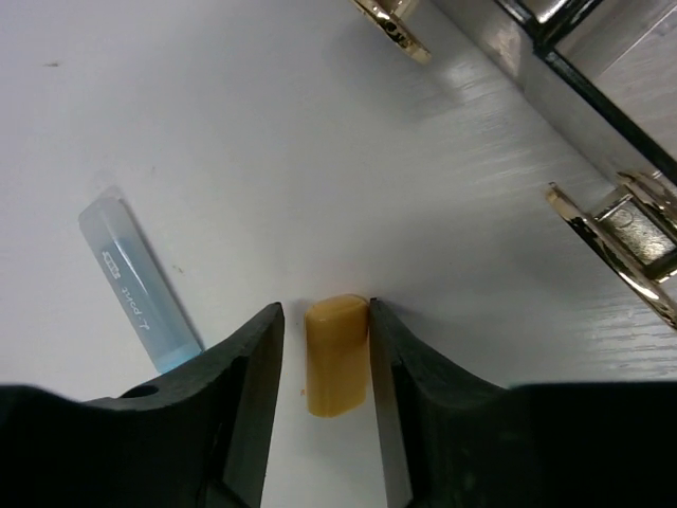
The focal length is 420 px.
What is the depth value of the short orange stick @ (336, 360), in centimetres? 14.2 centimeters.
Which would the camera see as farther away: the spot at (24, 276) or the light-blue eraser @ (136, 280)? The spot at (24, 276).
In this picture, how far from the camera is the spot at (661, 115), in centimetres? 10.8 centimeters.
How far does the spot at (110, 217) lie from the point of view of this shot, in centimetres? 17.9 centimeters.
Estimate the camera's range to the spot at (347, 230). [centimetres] 15.0 centimeters.
